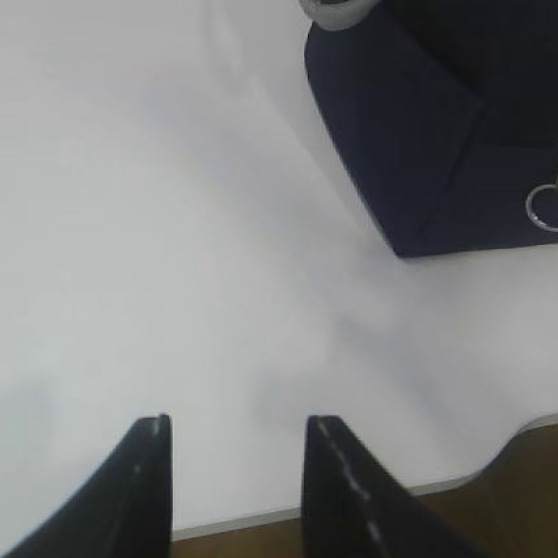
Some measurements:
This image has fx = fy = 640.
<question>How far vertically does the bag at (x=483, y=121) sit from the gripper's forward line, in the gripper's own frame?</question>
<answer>Up by 4.5 centimeters</answer>
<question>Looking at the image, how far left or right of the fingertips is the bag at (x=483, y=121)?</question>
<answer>Right by 10.6 centimeters</answer>
